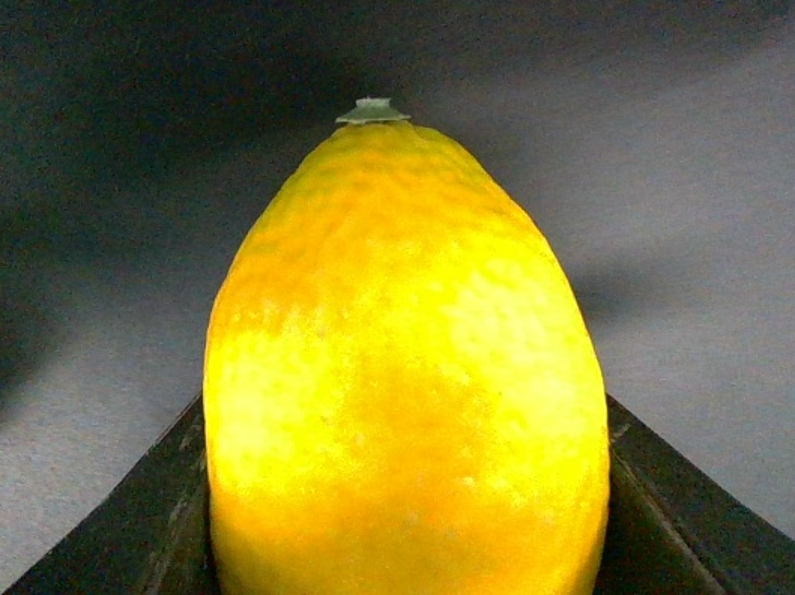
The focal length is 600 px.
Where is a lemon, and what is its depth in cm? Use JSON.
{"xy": [403, 371], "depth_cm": 6.3}
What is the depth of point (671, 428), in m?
0.140
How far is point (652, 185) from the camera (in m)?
0.135
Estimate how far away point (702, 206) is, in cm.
13.5
